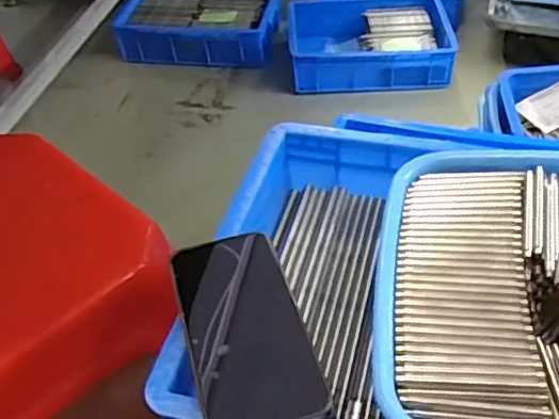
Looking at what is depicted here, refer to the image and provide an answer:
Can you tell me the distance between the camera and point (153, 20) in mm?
1686

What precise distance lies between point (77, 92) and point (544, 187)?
1.378 m

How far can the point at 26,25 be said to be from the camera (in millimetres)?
2060

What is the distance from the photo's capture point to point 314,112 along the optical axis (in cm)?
152.6

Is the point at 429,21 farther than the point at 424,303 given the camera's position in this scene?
Yes

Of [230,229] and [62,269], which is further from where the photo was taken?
[62,269]

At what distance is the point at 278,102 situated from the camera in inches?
60.19

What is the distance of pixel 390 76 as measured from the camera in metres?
1.485

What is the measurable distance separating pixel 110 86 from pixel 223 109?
0.313 metres

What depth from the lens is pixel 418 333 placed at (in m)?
0.405

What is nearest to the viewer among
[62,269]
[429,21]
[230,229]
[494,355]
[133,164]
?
[494,355]

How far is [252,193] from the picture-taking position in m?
0.518

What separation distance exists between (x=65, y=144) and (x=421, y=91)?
83.8 cm

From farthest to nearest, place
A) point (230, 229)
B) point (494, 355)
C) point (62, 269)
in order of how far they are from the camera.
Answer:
point (62, 269)
point (230, 229)
point (494, 355)

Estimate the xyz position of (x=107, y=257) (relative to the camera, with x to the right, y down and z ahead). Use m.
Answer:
(-0.150, 0.043, 0.553)

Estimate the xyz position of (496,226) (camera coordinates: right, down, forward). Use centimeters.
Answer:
(17.2, 1.3, 47.6)

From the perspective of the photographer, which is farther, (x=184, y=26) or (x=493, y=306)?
(x=184, y=26)

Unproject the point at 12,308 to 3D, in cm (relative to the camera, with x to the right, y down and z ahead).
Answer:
(-21.7, 8.2, 51.9)

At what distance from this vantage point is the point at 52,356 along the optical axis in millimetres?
504

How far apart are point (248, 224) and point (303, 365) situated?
0.155m

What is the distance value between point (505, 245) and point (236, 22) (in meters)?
1.350

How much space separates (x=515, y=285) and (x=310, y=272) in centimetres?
17.2

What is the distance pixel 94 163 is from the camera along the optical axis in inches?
52.74
